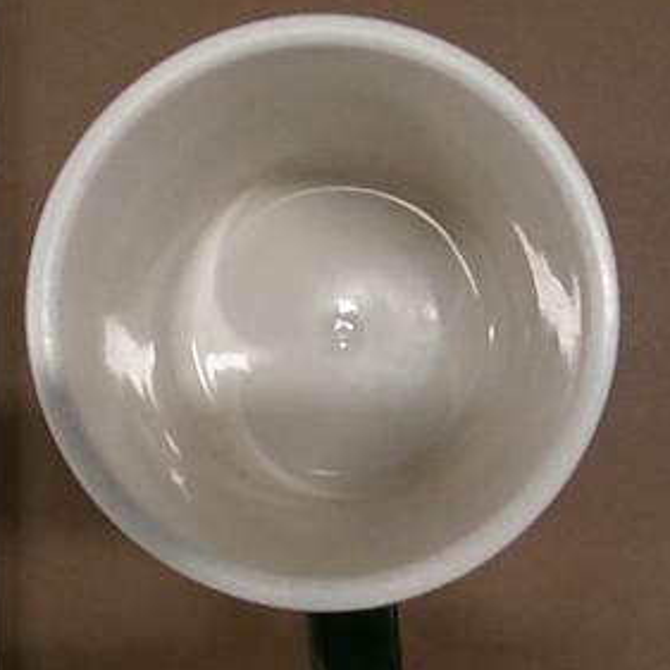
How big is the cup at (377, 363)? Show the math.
Real size ≈ 10.1 cm
Edges: (108, 110), (538, 515)
Size in the image = √((538 − 108)² + (515 − 110)²) = 591 px
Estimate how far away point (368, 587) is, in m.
0.157
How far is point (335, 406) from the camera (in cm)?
22.8
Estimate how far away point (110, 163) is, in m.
0.162
